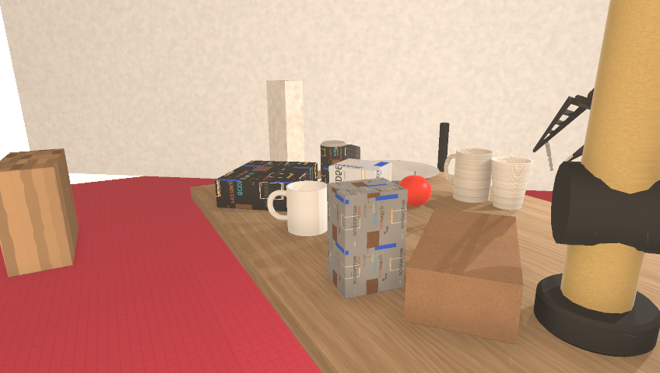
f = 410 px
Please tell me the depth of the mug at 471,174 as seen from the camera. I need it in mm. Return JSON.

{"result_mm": 849}

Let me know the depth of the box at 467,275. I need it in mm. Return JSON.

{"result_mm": 414}

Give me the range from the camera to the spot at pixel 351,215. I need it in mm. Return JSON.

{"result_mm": 471}

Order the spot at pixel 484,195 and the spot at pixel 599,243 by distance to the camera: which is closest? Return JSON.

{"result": "spot at pixel 599,243"}

